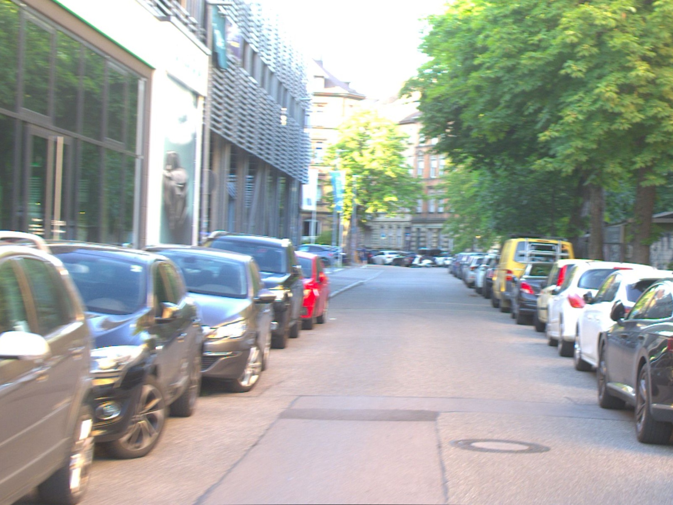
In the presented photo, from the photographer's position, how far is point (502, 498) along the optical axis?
9.22m

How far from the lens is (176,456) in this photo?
430 inches

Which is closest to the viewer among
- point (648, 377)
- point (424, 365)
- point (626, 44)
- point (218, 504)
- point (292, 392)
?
point (218, 504)

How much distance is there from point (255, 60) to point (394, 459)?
121ft

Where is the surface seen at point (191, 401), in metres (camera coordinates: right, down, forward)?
(-1.27, 1.30, 12.68)

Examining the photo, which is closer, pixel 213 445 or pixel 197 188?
pixel 213 445

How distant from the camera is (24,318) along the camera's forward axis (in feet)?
23.4

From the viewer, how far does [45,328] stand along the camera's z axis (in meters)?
7.27

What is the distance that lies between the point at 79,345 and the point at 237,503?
1571mm

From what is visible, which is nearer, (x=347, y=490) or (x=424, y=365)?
(x=347, y=490)

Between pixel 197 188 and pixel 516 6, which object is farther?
pixel 516 6

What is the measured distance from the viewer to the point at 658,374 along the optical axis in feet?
38.9

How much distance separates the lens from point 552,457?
439 inches

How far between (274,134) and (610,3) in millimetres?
18877

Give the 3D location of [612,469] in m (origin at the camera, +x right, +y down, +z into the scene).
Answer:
(2.06, 1.61, 10.77)

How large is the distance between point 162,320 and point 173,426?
2.60 ft

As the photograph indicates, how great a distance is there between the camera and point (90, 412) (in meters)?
8.29

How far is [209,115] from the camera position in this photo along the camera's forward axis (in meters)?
33.6

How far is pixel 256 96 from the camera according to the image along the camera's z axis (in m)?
44.0

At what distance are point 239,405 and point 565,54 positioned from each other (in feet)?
64.1

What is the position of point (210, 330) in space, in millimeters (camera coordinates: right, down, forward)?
(-1116, 685, 12744)

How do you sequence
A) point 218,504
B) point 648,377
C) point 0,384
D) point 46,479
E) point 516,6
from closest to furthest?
point 0,384 → point 46,479 → point 218,504 → point 648,377 → point 516,6

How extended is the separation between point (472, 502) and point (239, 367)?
621cm
